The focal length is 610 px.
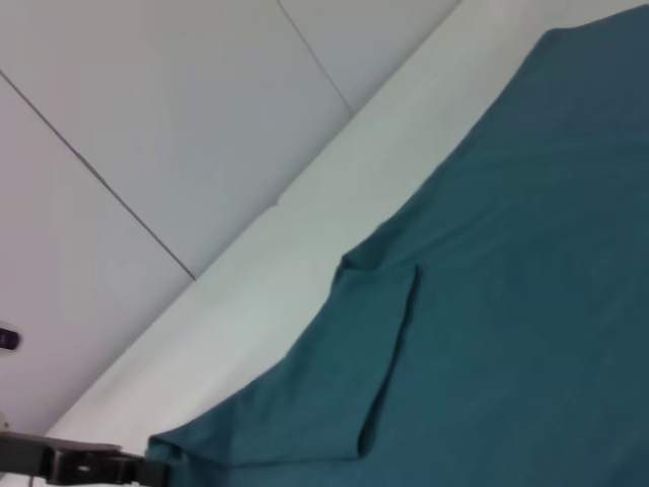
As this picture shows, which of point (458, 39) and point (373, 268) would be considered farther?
point (458, 39)

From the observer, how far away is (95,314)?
82.9 cm

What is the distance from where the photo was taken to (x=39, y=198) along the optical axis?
0.782m

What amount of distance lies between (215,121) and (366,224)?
1.144 ft

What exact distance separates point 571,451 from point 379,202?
417mm

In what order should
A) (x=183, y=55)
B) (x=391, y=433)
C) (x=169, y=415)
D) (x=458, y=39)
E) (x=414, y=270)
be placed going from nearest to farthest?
(x=391, y=433) < (x=414, y=270) < (x=169, y=415) < (x=183, y=55) < (x=458, y=39)

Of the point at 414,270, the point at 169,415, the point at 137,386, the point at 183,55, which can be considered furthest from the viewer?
the point at 183,55

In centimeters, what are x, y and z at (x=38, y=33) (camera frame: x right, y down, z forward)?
(-36.2, -26.3, 76.7)

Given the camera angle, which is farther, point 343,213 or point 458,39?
point 458,39

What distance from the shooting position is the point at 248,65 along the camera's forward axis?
0.922 m

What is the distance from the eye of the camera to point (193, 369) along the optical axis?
25.94 inches

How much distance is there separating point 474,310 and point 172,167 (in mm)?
565

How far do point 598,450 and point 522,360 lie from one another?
0.268 ft

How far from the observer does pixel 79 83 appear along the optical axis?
79.8cm

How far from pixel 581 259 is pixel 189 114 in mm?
626

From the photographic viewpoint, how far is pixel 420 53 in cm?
104.9

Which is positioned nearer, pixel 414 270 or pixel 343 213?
pixel 414 270

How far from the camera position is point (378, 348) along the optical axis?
46.7 cm

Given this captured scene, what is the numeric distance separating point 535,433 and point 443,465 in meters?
0.056

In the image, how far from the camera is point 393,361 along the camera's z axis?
0.449m

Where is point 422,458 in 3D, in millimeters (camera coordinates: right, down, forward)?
(54, 125, 365)

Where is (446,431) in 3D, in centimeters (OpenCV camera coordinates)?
(6.9, 11.0, 36.9)

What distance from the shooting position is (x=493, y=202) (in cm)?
53.4
